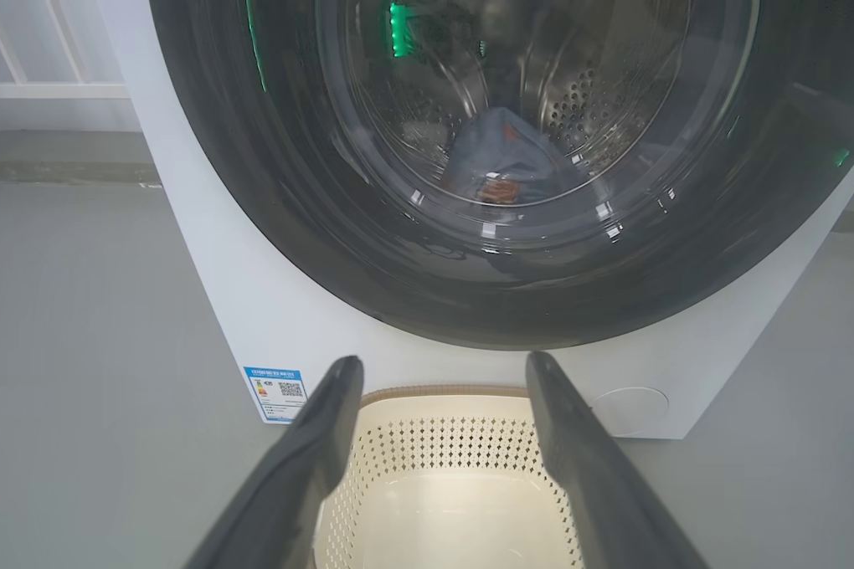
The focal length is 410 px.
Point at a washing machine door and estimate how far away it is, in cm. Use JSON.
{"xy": [323, 210], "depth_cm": 31.9}
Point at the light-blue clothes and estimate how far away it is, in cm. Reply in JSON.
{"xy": [497, 159], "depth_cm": 44.1}
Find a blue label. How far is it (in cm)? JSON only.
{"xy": [275, 392], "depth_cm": 50.5}
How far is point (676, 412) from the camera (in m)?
0.498
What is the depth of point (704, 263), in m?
0.319
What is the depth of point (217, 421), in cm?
56.0
